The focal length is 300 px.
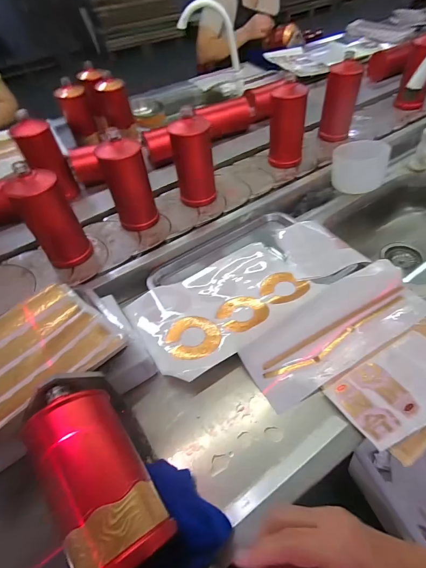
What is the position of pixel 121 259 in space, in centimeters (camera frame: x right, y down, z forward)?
(-18.7, -4.7, 64.9)

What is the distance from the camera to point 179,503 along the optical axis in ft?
0.952

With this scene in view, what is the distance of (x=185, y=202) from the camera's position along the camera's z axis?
2.446ft

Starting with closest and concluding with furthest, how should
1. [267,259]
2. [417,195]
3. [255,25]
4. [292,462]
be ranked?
[292,462]
[267,259]
[417,195]
[255,25]

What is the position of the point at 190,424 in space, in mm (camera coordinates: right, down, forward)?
(-30, 194, 403)

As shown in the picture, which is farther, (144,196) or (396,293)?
(144,196)

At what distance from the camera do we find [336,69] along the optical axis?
81.8 cm

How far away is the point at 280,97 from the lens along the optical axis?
73.9 cm

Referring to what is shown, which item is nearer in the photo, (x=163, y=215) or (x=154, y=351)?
(x=154, y=351)

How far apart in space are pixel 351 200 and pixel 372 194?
52 mm

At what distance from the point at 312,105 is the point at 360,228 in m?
0.670

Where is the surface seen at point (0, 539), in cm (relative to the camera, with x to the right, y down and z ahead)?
(-26.5, 31.9, 36.4)

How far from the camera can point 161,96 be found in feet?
4.511

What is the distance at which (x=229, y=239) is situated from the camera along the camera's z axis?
682 millimetres

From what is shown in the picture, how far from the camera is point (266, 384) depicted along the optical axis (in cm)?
42.6

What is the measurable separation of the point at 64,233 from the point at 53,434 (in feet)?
1.426

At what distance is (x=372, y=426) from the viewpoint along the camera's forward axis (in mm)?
358

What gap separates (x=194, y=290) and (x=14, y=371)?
315mm

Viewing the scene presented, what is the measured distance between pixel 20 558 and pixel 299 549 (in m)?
0.406

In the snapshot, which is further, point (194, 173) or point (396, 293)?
point (194, 173)

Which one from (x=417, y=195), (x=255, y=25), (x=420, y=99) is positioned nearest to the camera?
(x=417, y=195)

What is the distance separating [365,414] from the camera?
0.371 metres

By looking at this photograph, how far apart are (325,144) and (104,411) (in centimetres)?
90.5
